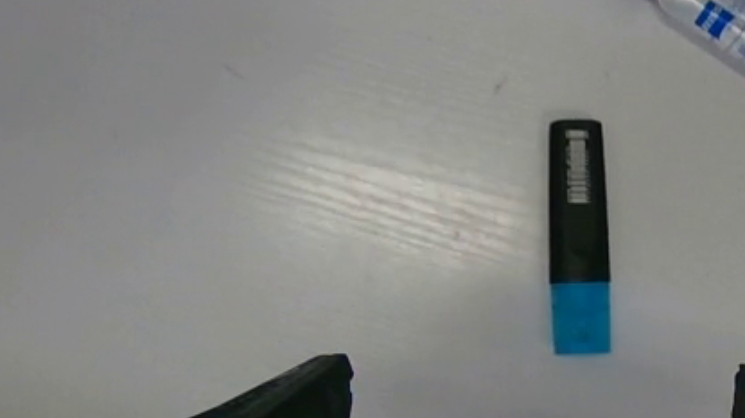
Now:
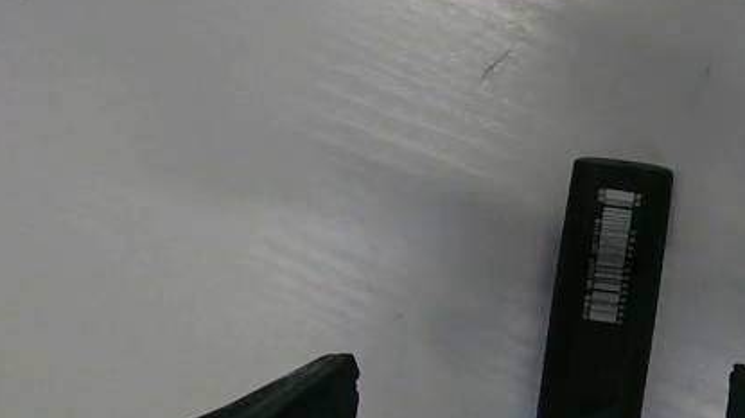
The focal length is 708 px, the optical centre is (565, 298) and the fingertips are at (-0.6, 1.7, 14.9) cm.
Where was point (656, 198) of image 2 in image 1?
[595, 132]
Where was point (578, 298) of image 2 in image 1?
[564, 192]
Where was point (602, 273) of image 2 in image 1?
[574, 176]
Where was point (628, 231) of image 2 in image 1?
[584, 151]
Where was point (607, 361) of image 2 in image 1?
[585, 225]
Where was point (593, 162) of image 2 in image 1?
[559, 122]
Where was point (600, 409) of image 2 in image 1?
[587, 255]
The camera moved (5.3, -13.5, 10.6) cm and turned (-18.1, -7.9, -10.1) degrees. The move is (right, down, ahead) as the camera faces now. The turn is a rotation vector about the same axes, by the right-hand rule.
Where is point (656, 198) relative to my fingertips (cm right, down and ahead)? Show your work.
Same point in image 1: (595, 132)
Lens distortion: small
Corrected for the turn = (595, 132) rotated by (18.1, 7.9, 10.1) degrees = (761, -119)
Disparity in y = -119 − 198 = -317 px
Pixels from centre = -119 − 298 = -417 px
Depth = (focal length × move down − pixels from centre × move ahead) ÷ disparity = (708 × (-13.5) − (-417) × 10.6) ÷ (-317) = (-9558 − (-4420.2)) ÷ (-317) = -5137.8 ÷ (-317) = 16.2 cm
Right of the camera = (x − centre x) × depth ÷ focal length = (656 − 565) × 16.2 ÷ 708 = 2.1 cm
Down from the camera = (y − centre y) × depth ÷ focal length = (198 − 298) × 16.2 ÷ 708 = -2.3 cm
From the fingertips = (right, down, depth) − fingertips = (2.1, -2.3, 16.2) − (-0.6, 1.7, 14.9) = (2.7, -4.0, 1.3) cm
Between the fingers? no
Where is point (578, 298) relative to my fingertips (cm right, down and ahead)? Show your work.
Same point in image 1: (564, 192)
Lens distortion: small
Corrected for the turn = (564, 192) rotated by (18.1, 7.9, 10.1) degrees = (710, -48)
Disparity in y = -48 − 298 = -346 px
Pixels from centre = -48 − 298 = -346 px
Depth = (focal length × move down − pixels from centre × move ahead) ÷ disparity = (708 × (-13.5) − (-346) × 10.6) ÷ (-346) = (-9558 − (-3667.6)) ÷ (-346) = -5890.4 ÷ (-346) = 17.0 cm
Right of the camera = (x − centre x) × depth ÷ focal length = (578 − 565) × 17.0 ÷ 708 = 0.3 cm
Down from the camera = (y − centre y) × depth ÷ focal length = (298 − 298) × 17.0 ÷ 708 = 0.0 cm
From the fingertips = (right, down, depth) − fingertips = (0.3, 0.0, 17.0) − (-0.6, 1.7, 14.9) = (0.9, -1.7, 2.1) cm
Between the fingers? no
